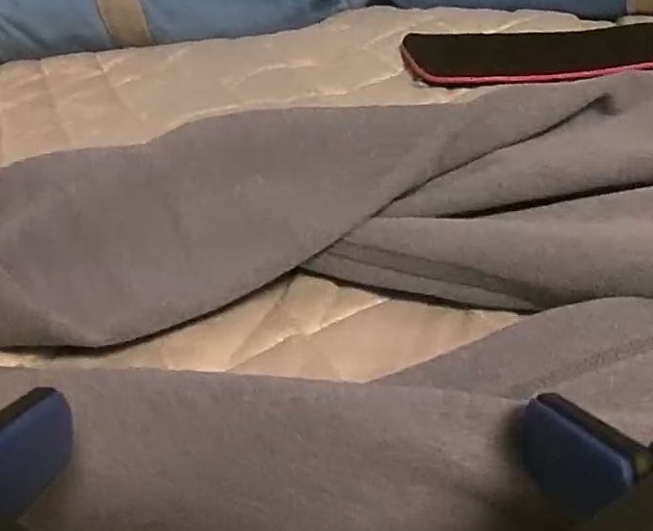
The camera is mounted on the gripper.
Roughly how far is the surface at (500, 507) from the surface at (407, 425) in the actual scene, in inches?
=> 1.0 in
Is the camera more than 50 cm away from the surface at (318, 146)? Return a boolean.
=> false
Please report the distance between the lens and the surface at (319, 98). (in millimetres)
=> 381 mm
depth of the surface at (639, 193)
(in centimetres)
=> 22.0 cm
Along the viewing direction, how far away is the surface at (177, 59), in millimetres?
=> 494 mm
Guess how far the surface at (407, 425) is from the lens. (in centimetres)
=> 13.8 cm
